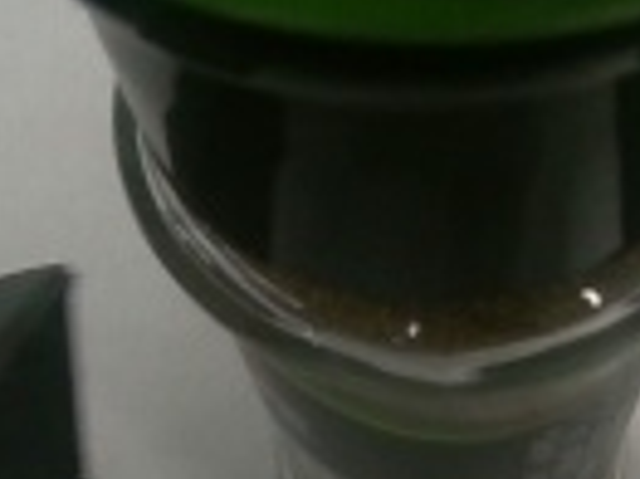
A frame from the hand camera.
Q1. I'd like the distance from the camera to the spot at pixel x=412, y=413. Use centimetres. Leave out the unit.
A1. 6.8

Q2. I'd like the distance from the camera to the spot at pixel x=119, y=461. Use centimetres. Leave out the unit.
A2. 14.0

Q3. I'd like the distance from the camera to the spot at pixel x=554, y=334. Use centimetres. Leave out the unit.
A3. 6.0

Q4. I'd like the distance from the camera to the spot at pixel x=232, y=471. Use centimetres. Leave out the unit.
A4. 13.7

Q5. I'd like the distance from the camera to the spot at pixel x=17, y=227. Use centimetres. Leave out the unit.
A5. 16.0

